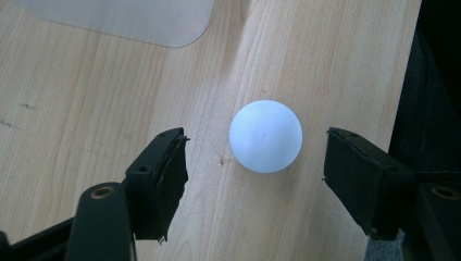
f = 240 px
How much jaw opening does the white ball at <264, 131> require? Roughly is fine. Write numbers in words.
Thirty-eight millimetres.
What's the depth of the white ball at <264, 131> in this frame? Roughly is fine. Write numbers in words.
One hundred twenty-eight millimetres.
